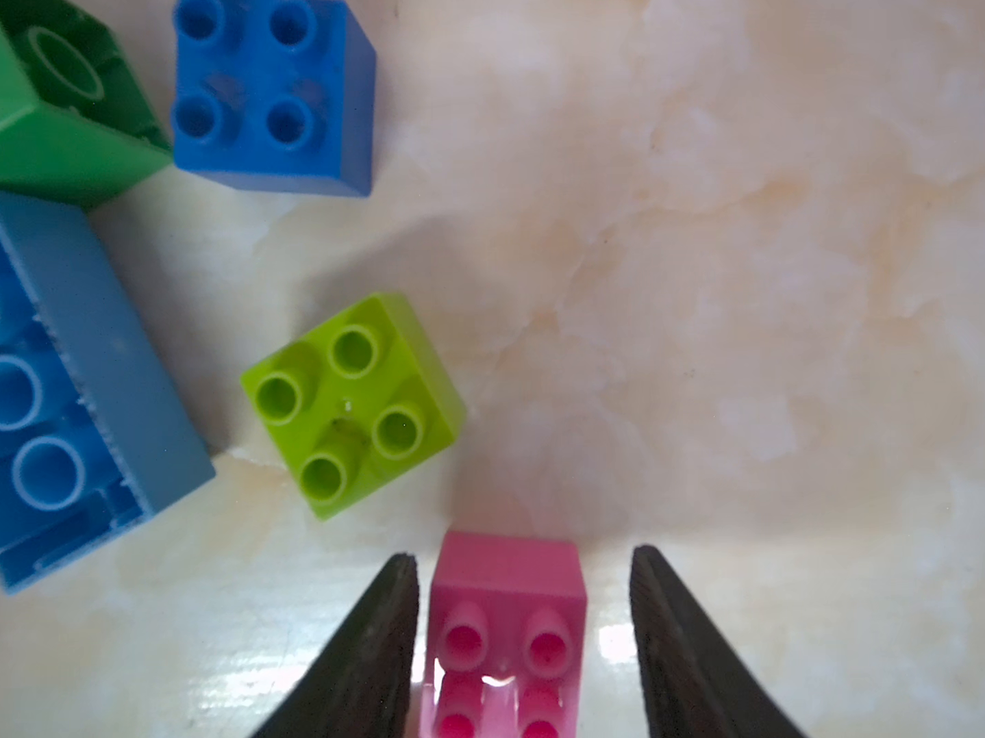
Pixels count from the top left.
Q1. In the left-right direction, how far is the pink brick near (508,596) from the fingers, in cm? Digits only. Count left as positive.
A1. 0.4

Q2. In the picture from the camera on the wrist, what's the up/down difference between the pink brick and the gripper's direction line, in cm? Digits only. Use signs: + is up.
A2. -0.1

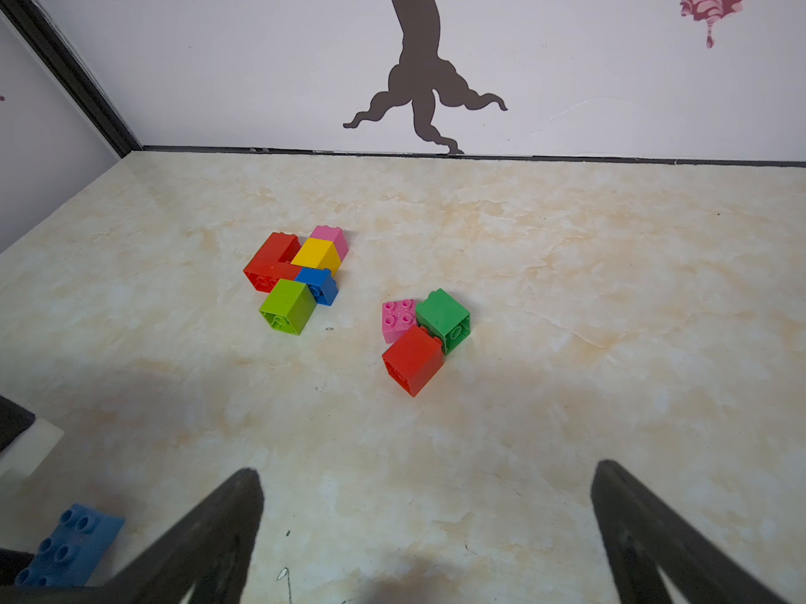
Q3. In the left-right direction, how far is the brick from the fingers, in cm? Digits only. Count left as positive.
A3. 24.2

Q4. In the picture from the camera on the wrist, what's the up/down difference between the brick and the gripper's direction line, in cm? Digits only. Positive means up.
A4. -16.4

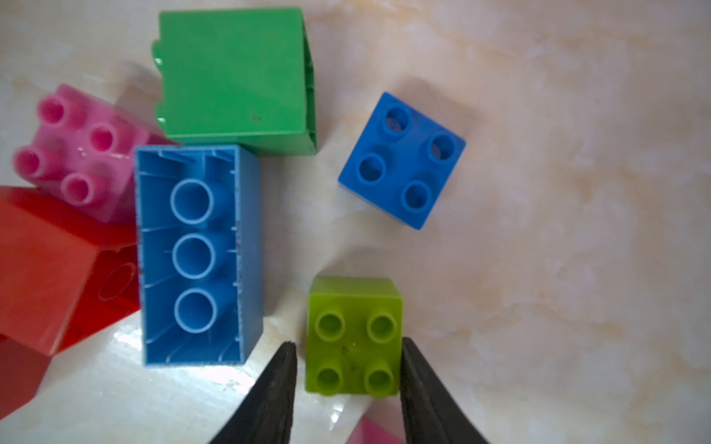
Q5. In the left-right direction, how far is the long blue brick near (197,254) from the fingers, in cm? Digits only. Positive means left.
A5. 4.8

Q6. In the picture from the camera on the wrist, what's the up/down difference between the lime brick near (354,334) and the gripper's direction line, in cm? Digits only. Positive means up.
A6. 1.8

